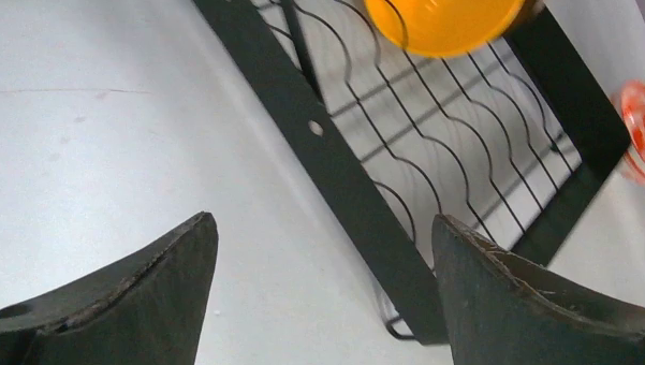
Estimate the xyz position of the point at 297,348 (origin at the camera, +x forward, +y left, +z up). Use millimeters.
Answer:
(281, 15, -100)

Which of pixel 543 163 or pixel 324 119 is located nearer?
pixel 324 119

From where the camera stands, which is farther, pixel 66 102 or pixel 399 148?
pixel 399 148

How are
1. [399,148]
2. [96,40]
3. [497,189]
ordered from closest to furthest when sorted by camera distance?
[96,40] → [399,148] → [497,189]

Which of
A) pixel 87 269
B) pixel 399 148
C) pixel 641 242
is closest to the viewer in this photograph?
pixel 87 269

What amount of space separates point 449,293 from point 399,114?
0.767 feet

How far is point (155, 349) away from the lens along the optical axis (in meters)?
0.099

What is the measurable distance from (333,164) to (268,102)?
5.8cm

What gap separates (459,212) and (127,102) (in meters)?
0.242

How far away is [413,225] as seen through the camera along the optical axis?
1.049ft

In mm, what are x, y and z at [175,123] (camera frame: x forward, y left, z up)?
(287, 91, 36)

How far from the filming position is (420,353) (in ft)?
1.048

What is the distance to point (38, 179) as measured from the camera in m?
0.243

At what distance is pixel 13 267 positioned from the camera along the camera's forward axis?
22.7 centimetres

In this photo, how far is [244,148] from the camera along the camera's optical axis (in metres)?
0.303

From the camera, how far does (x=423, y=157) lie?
346 millimetres

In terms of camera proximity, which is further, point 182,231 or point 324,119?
point 324,119

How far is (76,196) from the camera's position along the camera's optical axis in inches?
9.81

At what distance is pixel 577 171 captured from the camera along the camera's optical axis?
42.6 cm

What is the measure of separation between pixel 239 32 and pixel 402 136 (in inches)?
5.57

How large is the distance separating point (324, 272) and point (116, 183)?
138 millimetres

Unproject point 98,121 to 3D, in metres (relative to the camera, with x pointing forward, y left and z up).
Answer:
(0.265, 0.129, 0.035)

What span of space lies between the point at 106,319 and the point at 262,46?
0.210 meters
